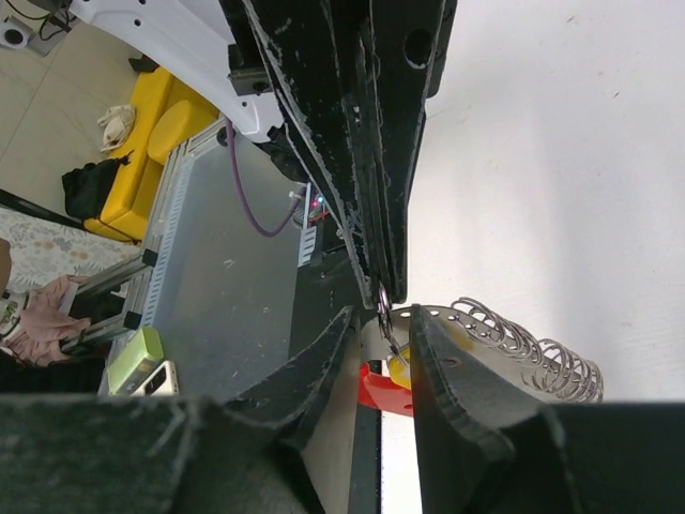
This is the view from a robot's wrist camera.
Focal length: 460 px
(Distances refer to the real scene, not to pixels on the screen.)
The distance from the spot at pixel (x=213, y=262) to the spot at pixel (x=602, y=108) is 58.7 cm.
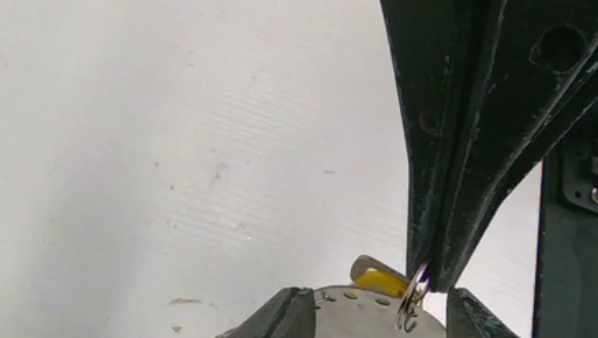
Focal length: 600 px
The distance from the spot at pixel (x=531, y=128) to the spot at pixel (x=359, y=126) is 32.0 cm.
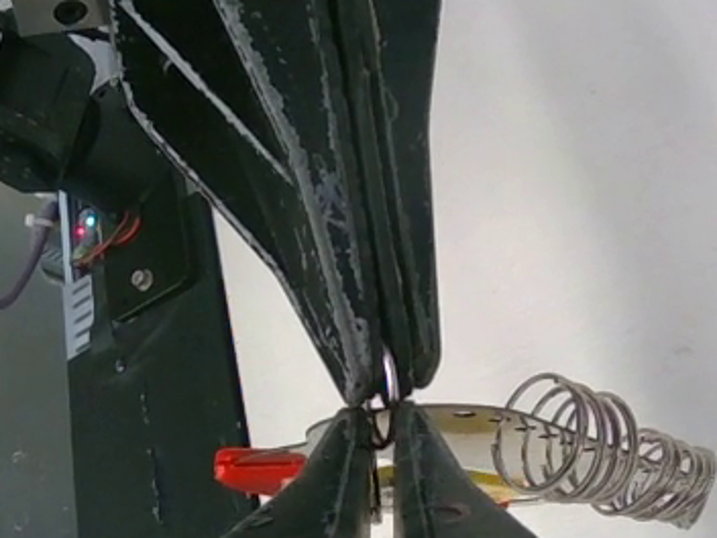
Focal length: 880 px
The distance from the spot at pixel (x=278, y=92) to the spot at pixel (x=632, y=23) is 35.9 cm.
